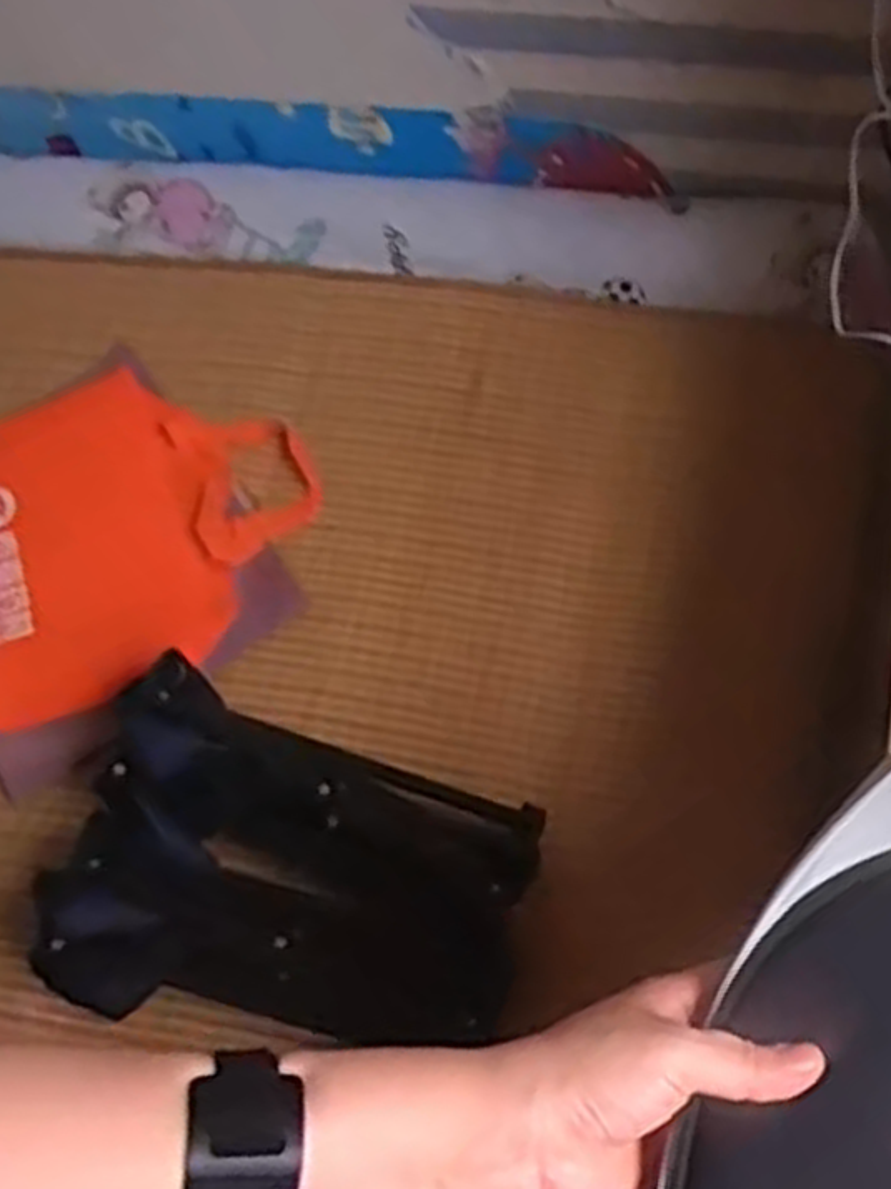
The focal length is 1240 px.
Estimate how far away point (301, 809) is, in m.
0.831
